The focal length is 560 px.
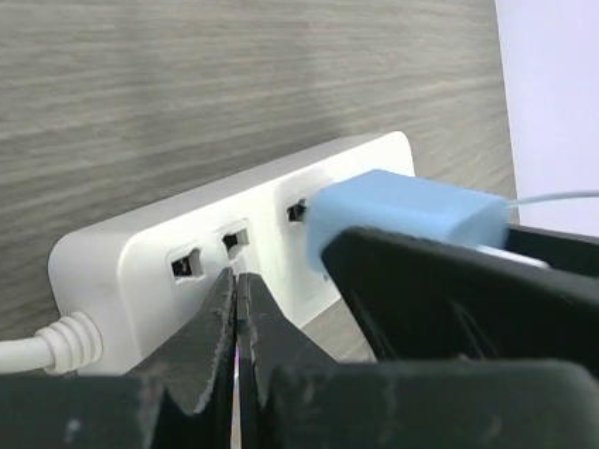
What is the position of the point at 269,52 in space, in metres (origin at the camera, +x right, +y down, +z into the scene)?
(-0.012, -0.067, 0.214)

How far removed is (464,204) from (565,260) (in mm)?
35

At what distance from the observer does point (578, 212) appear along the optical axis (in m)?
0.505

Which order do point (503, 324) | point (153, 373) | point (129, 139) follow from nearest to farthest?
point (153, 373) < point (503, 324) < point (129, 139)

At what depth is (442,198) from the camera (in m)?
0.156

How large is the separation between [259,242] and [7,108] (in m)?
0.075

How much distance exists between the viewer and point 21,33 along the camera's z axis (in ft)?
0.441

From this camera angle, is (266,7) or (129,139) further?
(266,7)

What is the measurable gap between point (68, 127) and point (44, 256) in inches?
1.39

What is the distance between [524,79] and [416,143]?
0.239 m

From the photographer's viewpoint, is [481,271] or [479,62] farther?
[479,62]

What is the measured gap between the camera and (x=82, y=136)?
148 mm

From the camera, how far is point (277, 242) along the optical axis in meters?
0.166

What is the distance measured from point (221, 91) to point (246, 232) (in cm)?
6.3

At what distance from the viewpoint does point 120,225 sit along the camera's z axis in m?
0.139

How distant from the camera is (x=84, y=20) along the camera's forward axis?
5.87 inches

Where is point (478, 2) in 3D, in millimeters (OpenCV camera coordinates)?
(130, -163, 412)

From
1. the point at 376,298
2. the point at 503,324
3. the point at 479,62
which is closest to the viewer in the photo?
the point at 503,324

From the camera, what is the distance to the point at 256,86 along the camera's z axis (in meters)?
0.208

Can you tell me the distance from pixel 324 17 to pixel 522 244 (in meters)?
0.138

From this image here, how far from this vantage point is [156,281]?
130 millimetres

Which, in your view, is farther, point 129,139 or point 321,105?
point 321,105

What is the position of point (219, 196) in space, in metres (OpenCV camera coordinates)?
(-0.023, -0.008, 0.156)
